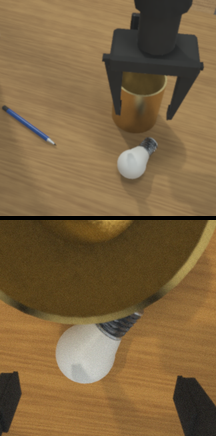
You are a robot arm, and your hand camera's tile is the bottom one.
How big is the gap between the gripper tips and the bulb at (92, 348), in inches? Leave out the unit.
2.5
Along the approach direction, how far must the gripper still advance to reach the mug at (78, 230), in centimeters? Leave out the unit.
9.3
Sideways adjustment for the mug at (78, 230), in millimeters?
left by 14
